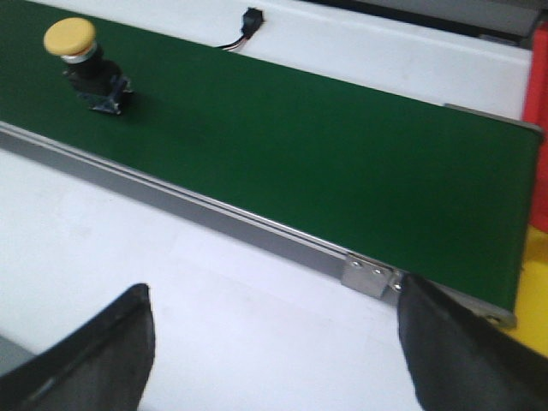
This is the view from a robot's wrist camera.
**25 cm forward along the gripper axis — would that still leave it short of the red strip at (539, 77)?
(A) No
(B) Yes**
B

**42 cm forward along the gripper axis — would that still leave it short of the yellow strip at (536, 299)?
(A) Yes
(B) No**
B

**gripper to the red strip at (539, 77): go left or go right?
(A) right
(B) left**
A

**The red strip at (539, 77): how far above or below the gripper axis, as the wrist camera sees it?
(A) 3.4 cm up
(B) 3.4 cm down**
A

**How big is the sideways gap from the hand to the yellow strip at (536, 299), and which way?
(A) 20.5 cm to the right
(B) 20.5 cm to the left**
A

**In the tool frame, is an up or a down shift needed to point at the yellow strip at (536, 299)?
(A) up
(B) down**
B

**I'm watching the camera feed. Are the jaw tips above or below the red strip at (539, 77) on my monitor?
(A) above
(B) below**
B

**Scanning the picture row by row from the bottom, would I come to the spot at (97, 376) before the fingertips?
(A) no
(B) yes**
B

